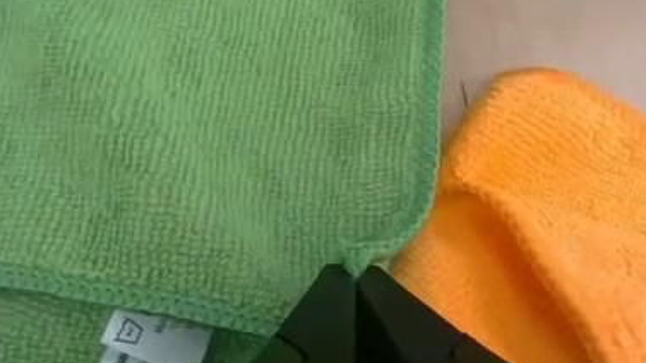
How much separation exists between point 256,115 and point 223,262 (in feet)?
0.123

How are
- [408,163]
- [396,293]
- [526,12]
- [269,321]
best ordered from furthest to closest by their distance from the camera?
[526,12] → [408,163] → [269,321] → [396,293]

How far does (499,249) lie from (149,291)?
0.249 ft

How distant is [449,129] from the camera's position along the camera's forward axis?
150mm

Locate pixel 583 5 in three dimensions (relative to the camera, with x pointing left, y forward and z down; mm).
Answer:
(-79, 172, -53)

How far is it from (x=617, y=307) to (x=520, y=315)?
0.063ft

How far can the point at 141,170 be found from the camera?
0.125 metres

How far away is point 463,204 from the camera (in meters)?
0.130

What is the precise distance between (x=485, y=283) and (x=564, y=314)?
0.017 m

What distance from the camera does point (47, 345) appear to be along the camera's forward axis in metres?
0.112

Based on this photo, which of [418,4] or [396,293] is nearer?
[396,293]

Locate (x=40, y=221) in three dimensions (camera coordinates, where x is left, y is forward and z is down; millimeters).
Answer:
(62, 119, 9)

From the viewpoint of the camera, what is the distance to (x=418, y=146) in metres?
0.135

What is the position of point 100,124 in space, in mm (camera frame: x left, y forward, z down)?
(51, 127, -13)

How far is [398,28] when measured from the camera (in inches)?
5.83

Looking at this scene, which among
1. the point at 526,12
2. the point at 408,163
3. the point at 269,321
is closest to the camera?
the point at 269,321

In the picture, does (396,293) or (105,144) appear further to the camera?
(105,144)

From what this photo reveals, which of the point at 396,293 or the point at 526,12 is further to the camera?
the point at 526,12

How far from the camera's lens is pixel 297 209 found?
12.8 centimetres

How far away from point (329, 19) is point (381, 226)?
58 millimetres

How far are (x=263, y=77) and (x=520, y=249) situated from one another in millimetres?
73

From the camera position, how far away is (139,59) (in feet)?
0.442

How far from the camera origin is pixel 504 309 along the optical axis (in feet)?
0.387
